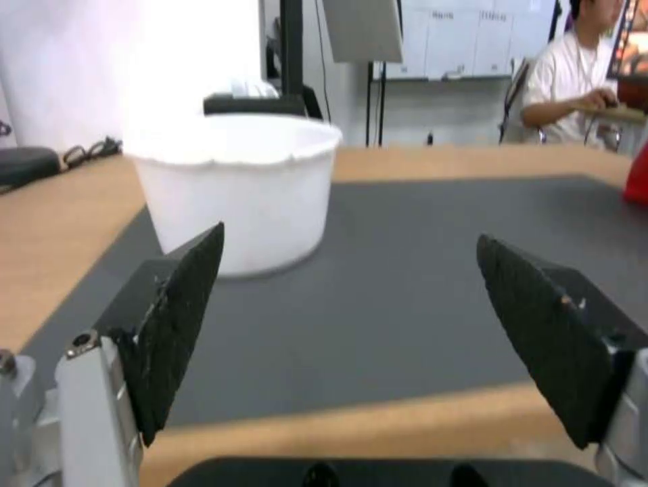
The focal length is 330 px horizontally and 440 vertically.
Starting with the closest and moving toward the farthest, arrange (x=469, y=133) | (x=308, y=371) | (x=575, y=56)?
(x=308, y=371) < (x=575, y=56) < (x=469, y=133)

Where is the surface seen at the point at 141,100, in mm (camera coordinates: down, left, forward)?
(-241, 413, 735)

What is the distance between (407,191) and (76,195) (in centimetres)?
53.5

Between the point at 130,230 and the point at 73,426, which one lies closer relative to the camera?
the point at 73,426

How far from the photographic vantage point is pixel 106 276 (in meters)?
0.33

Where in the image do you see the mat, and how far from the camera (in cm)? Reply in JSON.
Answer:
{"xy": [404, 283], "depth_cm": 33.4}

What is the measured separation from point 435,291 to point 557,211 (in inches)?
11.93

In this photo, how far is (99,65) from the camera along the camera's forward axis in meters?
0.70

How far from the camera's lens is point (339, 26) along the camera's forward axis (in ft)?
6.21

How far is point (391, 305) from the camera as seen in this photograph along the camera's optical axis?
30.6cm

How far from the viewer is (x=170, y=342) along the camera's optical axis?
0.300 ft

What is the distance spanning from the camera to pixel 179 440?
203 millimetres

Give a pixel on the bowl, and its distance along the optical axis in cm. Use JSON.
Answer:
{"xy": [236, 189], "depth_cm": 28.9}

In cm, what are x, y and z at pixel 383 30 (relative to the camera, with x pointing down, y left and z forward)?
(-83.6, -30.9, 172.4)

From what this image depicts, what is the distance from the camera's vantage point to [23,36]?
668mm

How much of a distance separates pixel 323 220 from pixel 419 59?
2.78 metres

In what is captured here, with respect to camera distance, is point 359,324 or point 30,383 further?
point 359,324

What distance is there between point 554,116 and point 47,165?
2.12m

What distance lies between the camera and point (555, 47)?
75.04 inches
